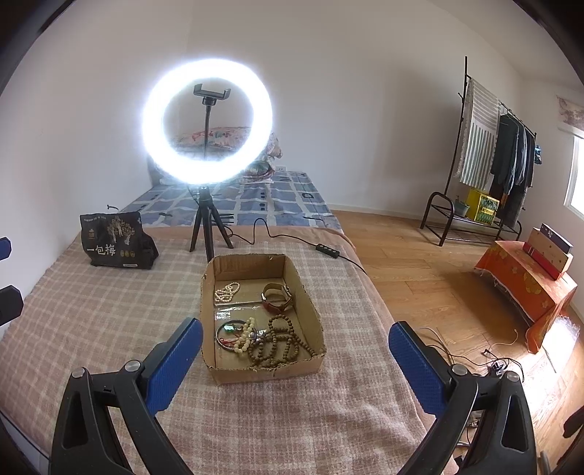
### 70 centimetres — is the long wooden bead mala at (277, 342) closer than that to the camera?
yes

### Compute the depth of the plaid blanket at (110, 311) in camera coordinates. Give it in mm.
345 millimetres

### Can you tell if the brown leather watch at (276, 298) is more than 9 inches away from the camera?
yes

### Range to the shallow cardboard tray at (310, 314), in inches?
14.2 inches

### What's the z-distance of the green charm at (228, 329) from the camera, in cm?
36.5 centimetres

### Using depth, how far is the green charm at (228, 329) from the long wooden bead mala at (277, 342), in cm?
8.9 centimetres

